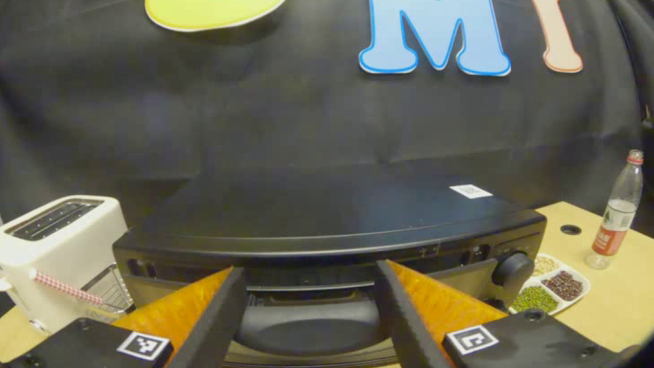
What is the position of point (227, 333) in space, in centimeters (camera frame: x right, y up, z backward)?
(-4.1, -7.7, -10.6)

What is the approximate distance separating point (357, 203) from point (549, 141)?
620mm

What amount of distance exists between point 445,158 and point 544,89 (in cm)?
36.8

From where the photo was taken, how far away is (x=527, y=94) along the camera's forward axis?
523 millimetres

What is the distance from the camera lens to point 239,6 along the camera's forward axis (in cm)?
39.6

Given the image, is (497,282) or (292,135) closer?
(497,282)

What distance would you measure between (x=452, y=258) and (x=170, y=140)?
0.472 metres

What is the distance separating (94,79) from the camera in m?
0.387

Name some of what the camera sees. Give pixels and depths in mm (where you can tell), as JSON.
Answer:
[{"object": "table", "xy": [624, 300]}, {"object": "door handle", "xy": [310, 327], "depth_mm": 128}]

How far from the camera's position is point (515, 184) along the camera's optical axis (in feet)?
1.872

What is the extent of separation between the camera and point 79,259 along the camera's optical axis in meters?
0.233

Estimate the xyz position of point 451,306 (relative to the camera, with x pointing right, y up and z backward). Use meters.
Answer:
(0.053, -0.060, -0.104)

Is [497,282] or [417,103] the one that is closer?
[497,282]

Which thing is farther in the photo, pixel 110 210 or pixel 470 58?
pixel 470 58

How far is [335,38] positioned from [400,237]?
16.52 inches

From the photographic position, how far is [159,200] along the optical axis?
47.9 centimetres

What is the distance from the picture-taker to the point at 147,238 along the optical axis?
184 mm

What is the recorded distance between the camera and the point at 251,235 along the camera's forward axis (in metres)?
0.203
